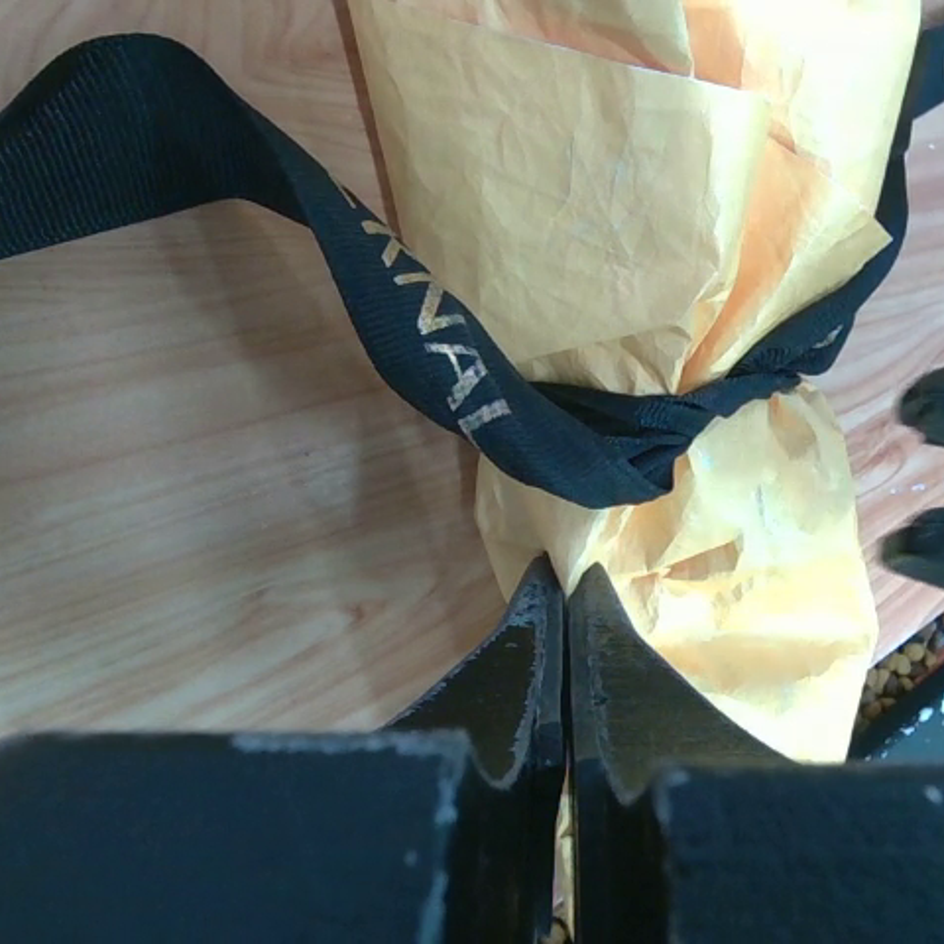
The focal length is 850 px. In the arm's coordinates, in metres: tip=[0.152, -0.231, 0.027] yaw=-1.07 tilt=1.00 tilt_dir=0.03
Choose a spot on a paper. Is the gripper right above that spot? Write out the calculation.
Paper: pixel (638, 146)
Where the gripper would land: (505, 564)
Gap right in the image: about -0.017 m (measured parallel to the ground, though from here the point appears right of the landing spot)
Gap up in the image: about 0.061 m
Image right, in the arm's axes = (cos(yaw), sin(yaw)) = (cos(-1.07), sin(-1.07)) = (0.480, -0.877)
Image up, in the arm's axes = (-sin(yaw), cos(yaw)) = (0.877, 0.480)
Move = gap right * image right + gap up * image up = -0.017 * (0.480, -0.877) + 0.061 * (0.877, 0.480) = (0.045, 0.044) m
New position = tip + move = (0.152, -0.231) + (0.045, 0.044) = (0.197, -0.187) m
Length of the move = sqrt(0.045^2 + 0.044^2) = 0.063 m
Lined up (within 0.02 m)? 0.063 >= 0.02, so no
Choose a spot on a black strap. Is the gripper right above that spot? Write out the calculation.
Black strap: pixel (128, 142)
Where the gripper would land: (505, 564)
Gap right in the image: about -0.068 m
Gap up in the image: about 0.063 m
Image right, in the arm's axes = (cos(yaw), sin(yaw)) = (cos(-1.07), sin(-1.07)) = (0.480, -0.877)
Image up, in the arm's axes = (-sin(yaw), cos(yaw)) = (0.877, 0.480)
Move = gap right * image right + gap up * image up = -0.068 * (0.480, -0.877) + 0.063 * (0.877, 0.480) = (0.023, 0.090) m
New position = tip + move = (0.152, -0.231) + (0.023, 0.090) = (0.175, -0.141) m
Length of the move = sqrt(0.023^2 + 0.090^2) = 0.093 m
Lined up (within 0.02 m)? 0.093 >= 0.02, so no
